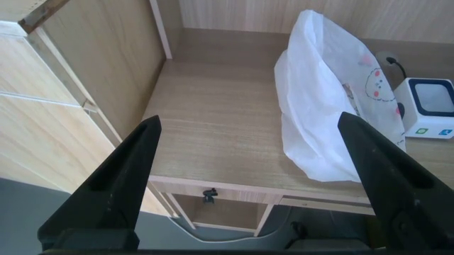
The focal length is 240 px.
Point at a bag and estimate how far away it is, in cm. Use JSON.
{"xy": [331, 82], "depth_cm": 36.5}
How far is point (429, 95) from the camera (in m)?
0.43
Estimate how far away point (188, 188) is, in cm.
47.2
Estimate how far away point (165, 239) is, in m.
0.97
